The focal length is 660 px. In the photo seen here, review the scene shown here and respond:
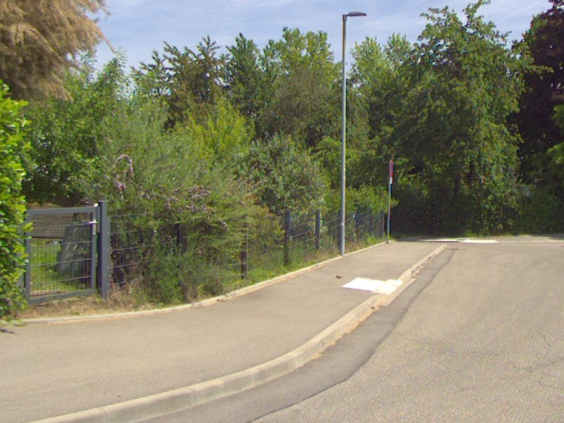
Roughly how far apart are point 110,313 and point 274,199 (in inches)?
351

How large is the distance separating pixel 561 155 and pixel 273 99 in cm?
2700

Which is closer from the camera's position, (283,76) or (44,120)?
(44,120)

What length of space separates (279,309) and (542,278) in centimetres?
710

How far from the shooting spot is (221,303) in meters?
8.88

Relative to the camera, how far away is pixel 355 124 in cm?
4532

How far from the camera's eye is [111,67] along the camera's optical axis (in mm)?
14199

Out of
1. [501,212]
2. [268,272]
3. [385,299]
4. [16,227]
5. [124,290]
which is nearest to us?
[16,227]

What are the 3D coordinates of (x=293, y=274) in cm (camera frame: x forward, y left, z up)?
(1241, -23, -112)

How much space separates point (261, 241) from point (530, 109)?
1224 inches

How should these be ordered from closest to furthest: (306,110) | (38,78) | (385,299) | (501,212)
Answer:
(38,78) → (385,299) → (501,212) → (306,110)

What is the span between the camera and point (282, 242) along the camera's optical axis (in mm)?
13668

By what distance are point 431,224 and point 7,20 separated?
31.3 meters

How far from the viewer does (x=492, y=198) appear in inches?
1333

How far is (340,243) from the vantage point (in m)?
17.3

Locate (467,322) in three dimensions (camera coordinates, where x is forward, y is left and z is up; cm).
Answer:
(847, -240, -138)

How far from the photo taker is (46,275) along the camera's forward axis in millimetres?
9109

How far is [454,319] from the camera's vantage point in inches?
340

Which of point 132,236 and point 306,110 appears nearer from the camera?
point 132,236

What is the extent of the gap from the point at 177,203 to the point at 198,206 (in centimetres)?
30

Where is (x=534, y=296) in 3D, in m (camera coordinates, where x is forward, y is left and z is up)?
(10.63, -4.12, -1.33)

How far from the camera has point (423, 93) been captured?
33.6m
